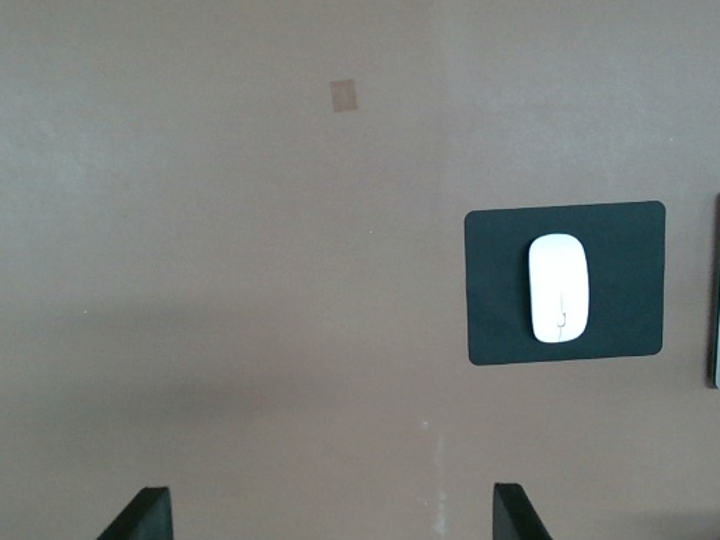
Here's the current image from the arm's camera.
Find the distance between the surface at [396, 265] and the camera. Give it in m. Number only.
0.557
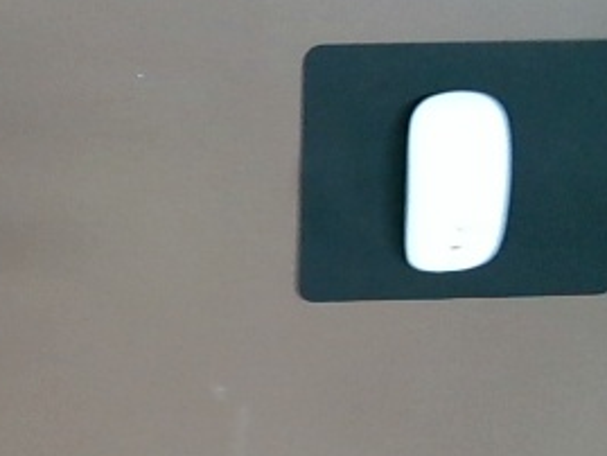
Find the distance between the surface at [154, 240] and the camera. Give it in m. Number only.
0.534
